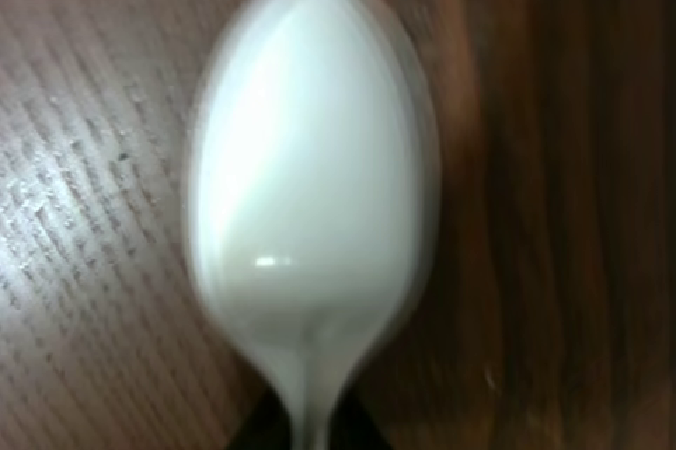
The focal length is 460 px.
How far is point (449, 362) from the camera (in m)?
0.094
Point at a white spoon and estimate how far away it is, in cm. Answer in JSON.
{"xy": [314, 189], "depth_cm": 7.6}
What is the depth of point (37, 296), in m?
0.084
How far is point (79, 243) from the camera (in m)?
0.081
